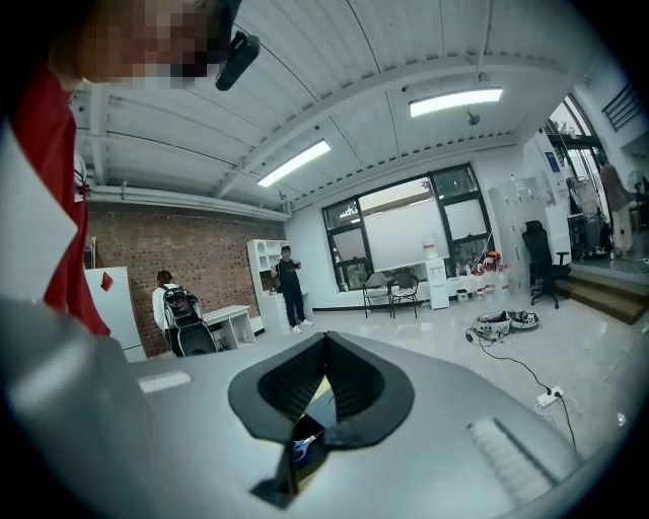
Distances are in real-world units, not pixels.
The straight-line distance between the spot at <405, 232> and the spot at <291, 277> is 243 cm.
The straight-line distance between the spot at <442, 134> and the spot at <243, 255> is 428 cm.
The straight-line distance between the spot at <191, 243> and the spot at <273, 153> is 193 cm.
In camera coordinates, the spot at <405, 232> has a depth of 295 cm.
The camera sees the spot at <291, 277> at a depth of 273 cm.
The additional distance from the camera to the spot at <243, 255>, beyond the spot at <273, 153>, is 98 cm.
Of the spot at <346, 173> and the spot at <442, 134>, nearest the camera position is the spot at <442, 134>.
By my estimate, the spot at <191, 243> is 202 cm from the camera.
